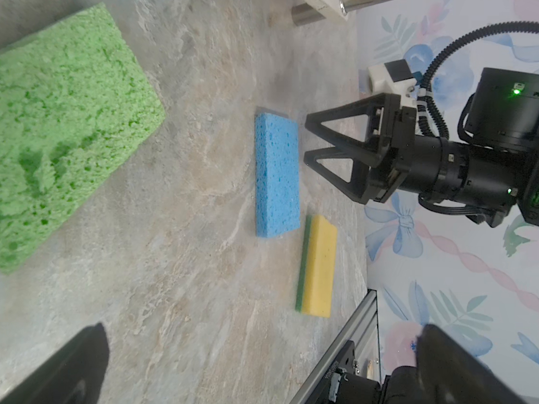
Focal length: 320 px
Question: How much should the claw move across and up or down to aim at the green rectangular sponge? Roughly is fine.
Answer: About 0.11m to the left and 0.03m up.

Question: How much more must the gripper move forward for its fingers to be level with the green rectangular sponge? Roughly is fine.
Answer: About 0.07m.

